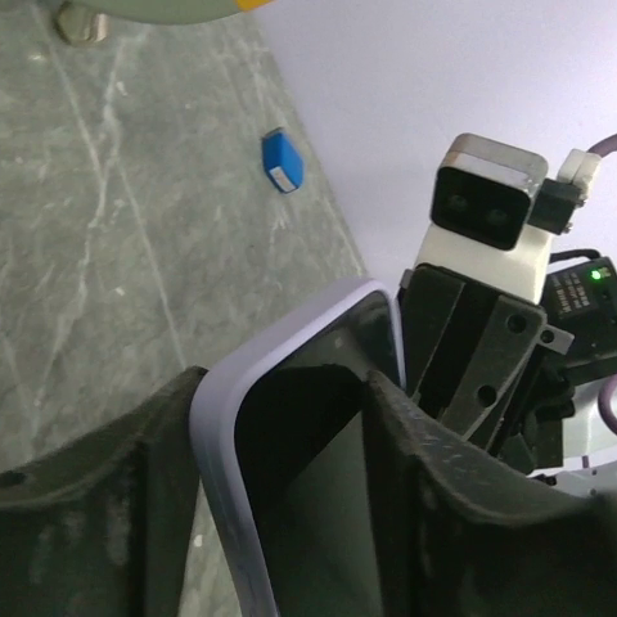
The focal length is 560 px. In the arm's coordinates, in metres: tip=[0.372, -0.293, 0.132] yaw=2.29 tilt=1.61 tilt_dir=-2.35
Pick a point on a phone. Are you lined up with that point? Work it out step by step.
Phone: at (277, 401)
Spot straight below the gripper: (285, 377)
Offset right in the image ~ -0.012 m
Offset up in the image ~ -0.016 m
Image right, in the arm's axes = (cos(yaw), sin(yaw)) = (cos(2.29), sin(2.29)) = (-0.659, 0.752)
Image up, in the arm's axes = (-sin(yaw), cos(yaw)) = (-0.752, -0.659)
Move = offset right * image right + offset up * image up = -0.012 * (-0.659, 0.752) + (-0.016) * (-0.752, -0.659) = (0.020, 0.002) m
Target = tip + move = (0.372, -0.293) + (0.020, 0.002) = (0.392, -0.291) m
Length of the move = sqrt(0.020**2 + 0.002**2) = 0.02010 m
Lined up (within 0.02 m)? 0.02010 >= 0.02, so no
